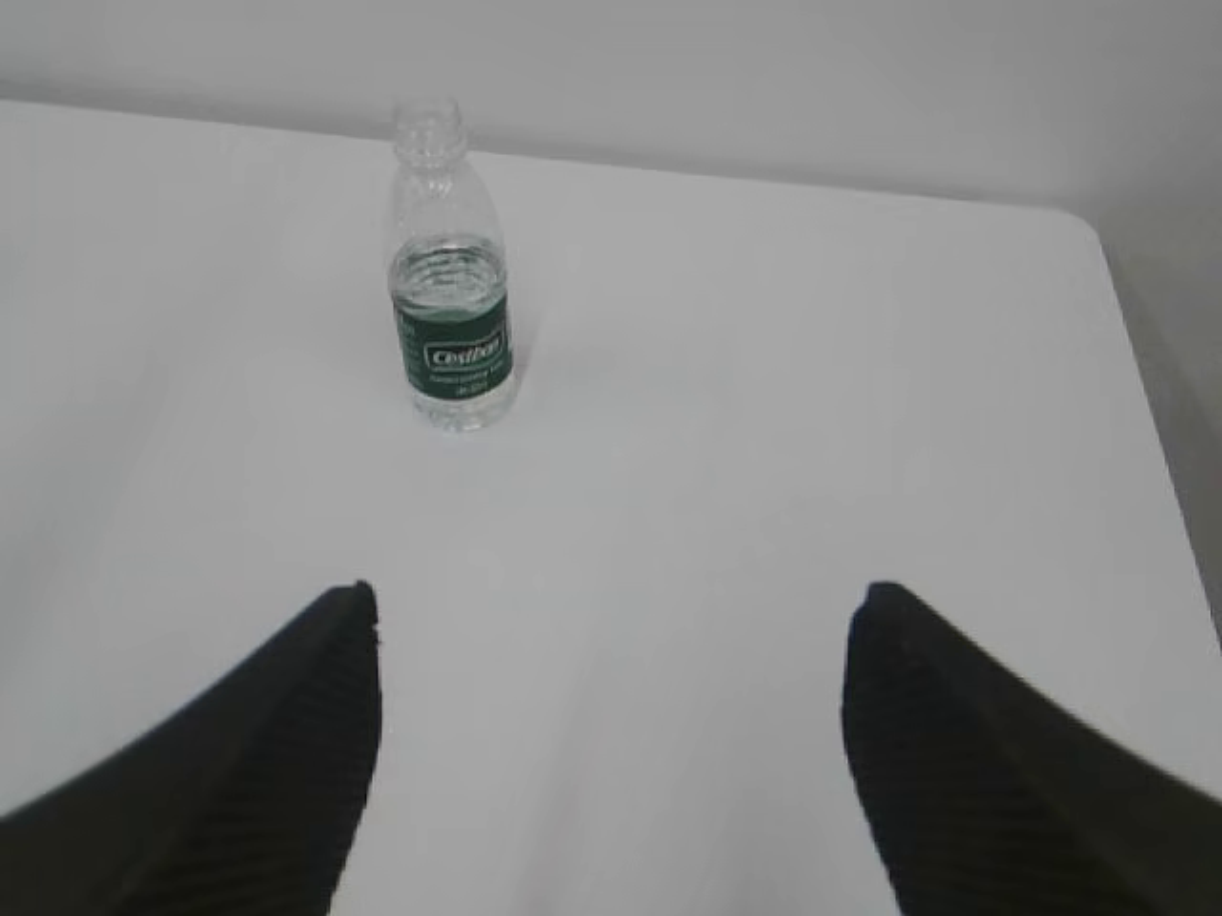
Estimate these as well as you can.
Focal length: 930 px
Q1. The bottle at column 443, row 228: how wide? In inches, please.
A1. 2.2 inches wide.

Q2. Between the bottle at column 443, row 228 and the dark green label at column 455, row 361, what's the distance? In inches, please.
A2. Best guess: 2.8 inches.

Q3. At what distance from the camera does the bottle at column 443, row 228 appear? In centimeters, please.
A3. I'd say 43.7 centimeters.

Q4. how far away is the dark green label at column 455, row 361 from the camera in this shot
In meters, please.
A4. About 0.476 meters.

